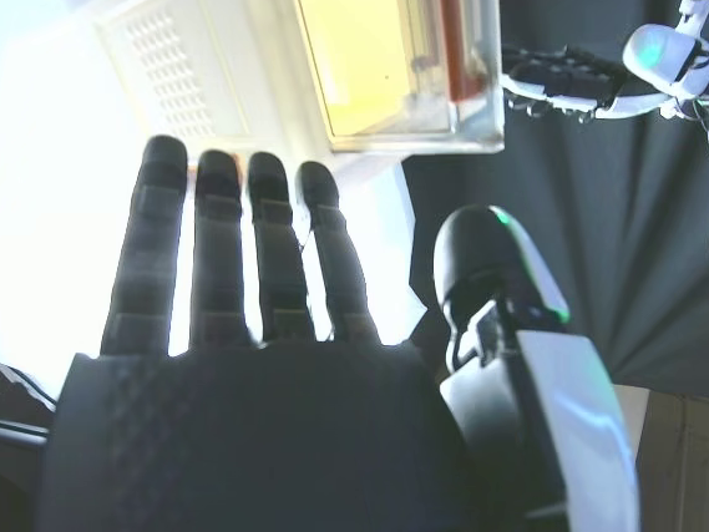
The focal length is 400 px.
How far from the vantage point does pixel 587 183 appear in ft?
2.583

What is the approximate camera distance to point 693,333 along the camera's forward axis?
0.844 metres

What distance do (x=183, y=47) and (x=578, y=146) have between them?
775 millimetres

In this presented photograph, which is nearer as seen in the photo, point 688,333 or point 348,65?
point 348,65

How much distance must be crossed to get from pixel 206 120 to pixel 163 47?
0.039 meters

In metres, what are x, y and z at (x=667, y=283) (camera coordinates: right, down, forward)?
(0.672, 0.036, 0.820)

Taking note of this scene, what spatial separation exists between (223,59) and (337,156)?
75 millimetres

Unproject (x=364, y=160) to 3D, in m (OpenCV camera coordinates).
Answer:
(0.006, -0.061, 0.235)

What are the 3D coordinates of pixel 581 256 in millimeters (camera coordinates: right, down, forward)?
(497, -22, 860)

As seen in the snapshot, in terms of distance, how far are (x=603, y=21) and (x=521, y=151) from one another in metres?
0.247

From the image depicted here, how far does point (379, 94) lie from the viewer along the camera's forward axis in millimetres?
202

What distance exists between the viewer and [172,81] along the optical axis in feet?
0.711

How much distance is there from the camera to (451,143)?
0.643ft

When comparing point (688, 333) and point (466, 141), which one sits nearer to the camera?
point (466, 141)

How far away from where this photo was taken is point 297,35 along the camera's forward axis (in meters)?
0.199

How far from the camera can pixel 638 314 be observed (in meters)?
0.877

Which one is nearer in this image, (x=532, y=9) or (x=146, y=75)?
(x=146, y=75)

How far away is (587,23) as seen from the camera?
2.223ft

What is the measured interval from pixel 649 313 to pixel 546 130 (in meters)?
0.482

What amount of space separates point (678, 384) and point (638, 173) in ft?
1.827

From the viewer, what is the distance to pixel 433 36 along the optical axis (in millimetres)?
173
